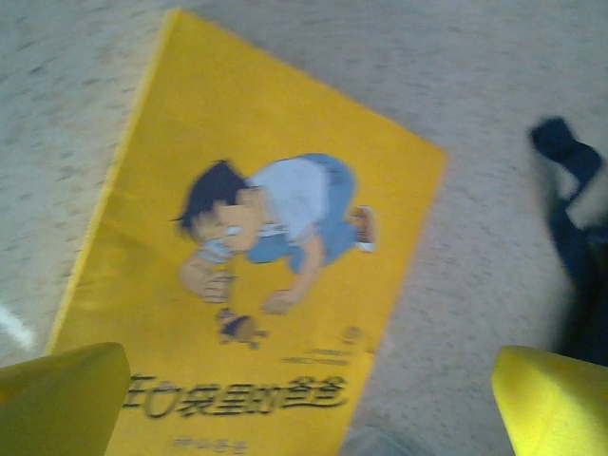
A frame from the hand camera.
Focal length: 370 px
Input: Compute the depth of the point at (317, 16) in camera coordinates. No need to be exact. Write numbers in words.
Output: seventeen centimetres
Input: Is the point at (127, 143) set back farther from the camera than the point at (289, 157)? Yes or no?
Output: no
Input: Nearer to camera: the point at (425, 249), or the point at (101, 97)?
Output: the point at (101, 97)
